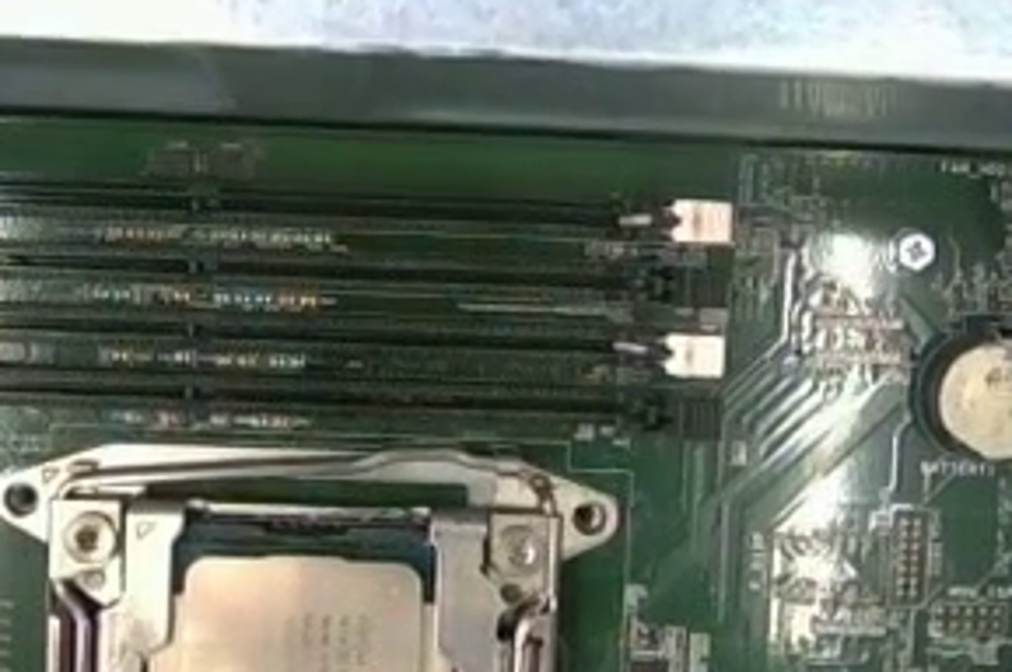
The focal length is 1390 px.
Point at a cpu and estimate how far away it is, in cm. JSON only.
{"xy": [299, 670], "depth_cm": 22.6}
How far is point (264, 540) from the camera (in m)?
0.23
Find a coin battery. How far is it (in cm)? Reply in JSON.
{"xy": [989, 386], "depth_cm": 23.0}
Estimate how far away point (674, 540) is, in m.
0.24
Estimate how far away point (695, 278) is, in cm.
22.4
